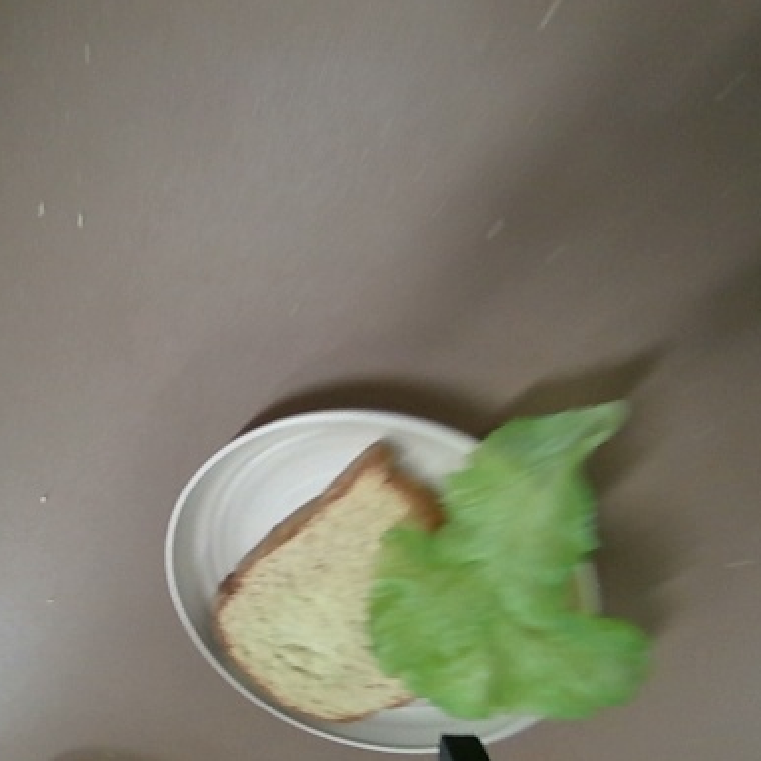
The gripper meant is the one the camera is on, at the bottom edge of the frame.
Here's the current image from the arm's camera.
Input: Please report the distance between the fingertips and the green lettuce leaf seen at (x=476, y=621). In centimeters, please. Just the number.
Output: 18.1
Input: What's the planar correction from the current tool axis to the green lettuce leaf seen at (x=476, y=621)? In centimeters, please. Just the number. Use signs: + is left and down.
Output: (-9.7, 2.0)
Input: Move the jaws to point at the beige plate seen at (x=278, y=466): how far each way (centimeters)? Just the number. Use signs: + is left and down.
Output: (-1.5, -3.9)
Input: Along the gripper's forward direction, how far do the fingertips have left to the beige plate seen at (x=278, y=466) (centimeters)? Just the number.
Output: 19.7
